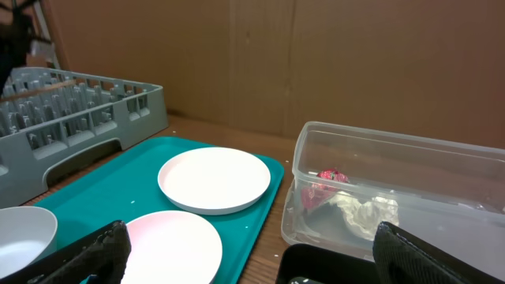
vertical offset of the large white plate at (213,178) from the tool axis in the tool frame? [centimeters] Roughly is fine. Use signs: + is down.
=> 17
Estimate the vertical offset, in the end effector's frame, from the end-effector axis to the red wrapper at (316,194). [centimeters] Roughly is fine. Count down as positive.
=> 11
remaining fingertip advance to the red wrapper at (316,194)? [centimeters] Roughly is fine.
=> 18
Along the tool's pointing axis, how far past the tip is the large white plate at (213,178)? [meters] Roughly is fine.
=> 0.30
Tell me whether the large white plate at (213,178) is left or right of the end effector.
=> left
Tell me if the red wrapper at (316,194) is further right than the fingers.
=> yes
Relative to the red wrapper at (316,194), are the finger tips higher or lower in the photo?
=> lower
